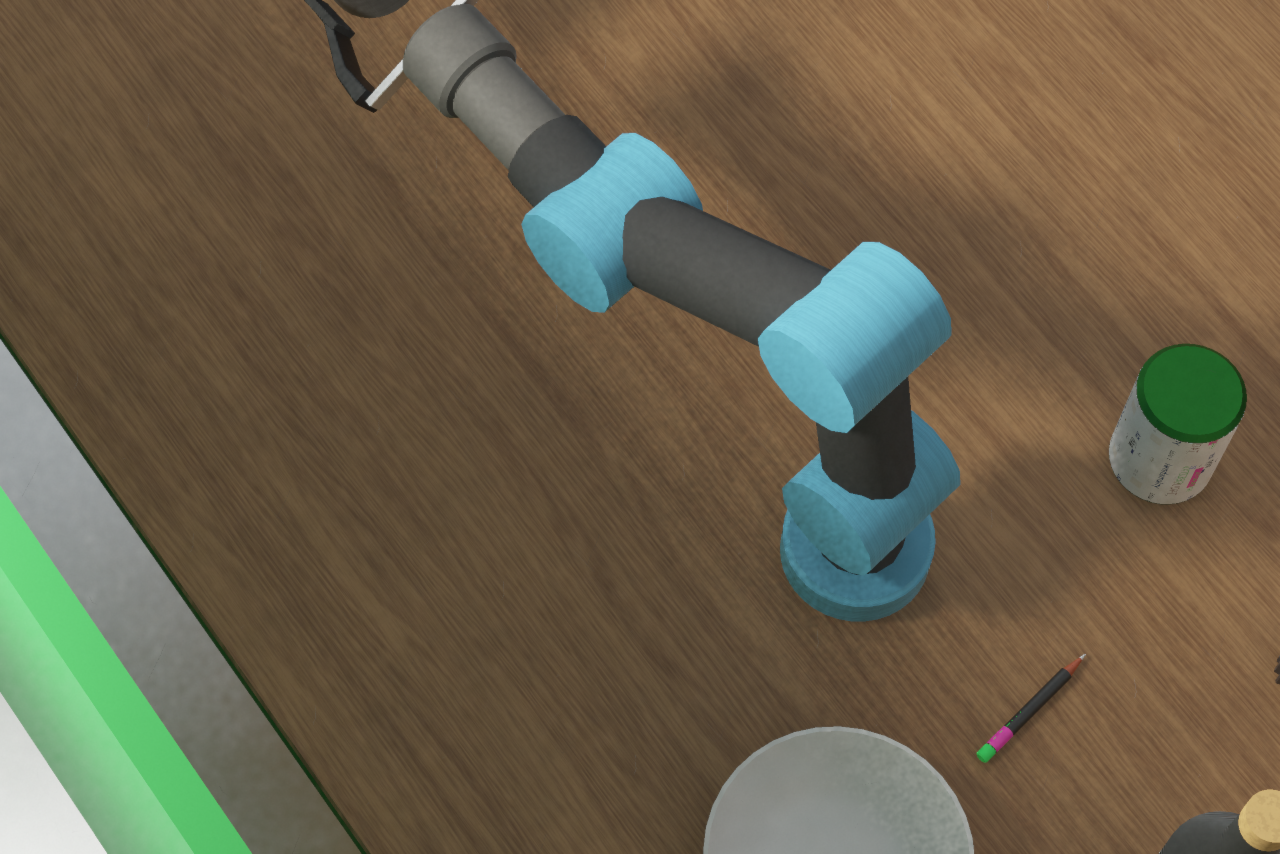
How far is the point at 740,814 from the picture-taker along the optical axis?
173.6cm

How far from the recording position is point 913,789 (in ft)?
5.716

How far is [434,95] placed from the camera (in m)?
1.735

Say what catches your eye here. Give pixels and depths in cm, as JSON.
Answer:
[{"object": "pen", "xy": [1028, 711], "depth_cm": 178.8}]

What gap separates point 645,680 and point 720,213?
1.205 feet

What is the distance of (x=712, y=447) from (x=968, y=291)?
0.226 m

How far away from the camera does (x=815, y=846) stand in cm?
175.0

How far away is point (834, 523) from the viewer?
5.612 feet

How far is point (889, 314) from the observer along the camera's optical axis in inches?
61.83

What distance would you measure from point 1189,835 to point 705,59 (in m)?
0.743

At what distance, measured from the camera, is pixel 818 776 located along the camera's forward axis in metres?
1.756

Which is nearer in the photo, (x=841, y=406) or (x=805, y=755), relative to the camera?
(x=841, y=406)

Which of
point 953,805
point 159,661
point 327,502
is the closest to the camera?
point 953,805

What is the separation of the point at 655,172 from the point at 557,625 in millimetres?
334

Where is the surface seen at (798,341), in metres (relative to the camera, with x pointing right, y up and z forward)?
(0.093, 0.050, 1.559)

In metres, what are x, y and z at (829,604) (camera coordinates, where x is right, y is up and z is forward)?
(0.128, -0.120, 1.801)

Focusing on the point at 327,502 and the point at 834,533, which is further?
the point at 327,502

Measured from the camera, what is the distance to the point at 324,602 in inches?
71.62
